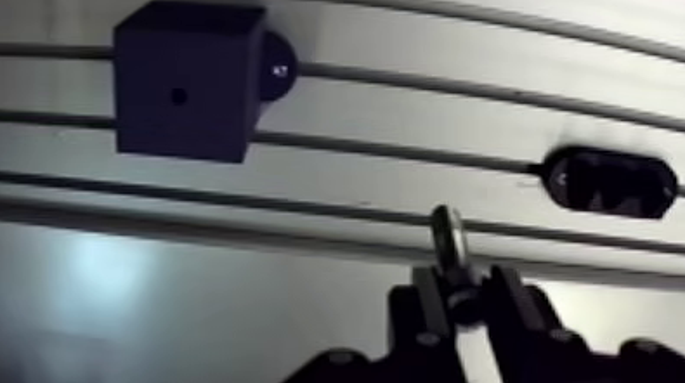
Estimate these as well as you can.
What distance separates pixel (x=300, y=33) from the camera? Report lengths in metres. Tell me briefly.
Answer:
Pixel (x=300, y=33) is at a depth of 0.405 m.
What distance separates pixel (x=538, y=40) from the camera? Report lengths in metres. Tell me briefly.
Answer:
Pixel (x=538, y=40) is at a depth of 0.402 m.
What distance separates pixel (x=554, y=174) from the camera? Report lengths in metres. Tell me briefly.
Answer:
Pixel (x=554, y=174) is at a depth of 0.436 m.
